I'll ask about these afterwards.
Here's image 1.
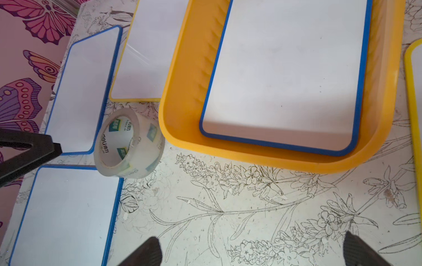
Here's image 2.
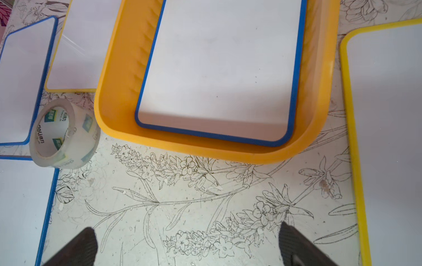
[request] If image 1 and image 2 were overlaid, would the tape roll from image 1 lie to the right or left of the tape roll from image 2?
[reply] right
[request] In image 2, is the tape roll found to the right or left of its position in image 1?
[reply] left
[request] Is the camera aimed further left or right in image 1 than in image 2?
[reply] left
